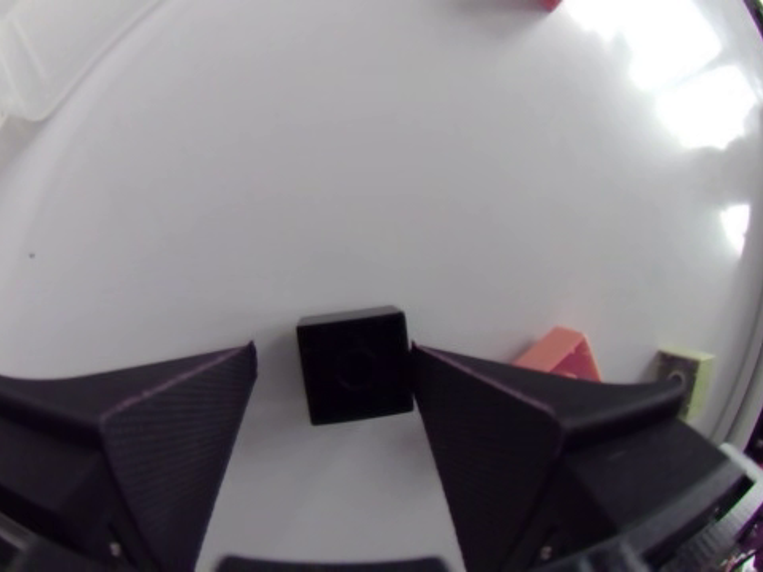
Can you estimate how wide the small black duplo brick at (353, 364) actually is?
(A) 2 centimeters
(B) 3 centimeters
(B)

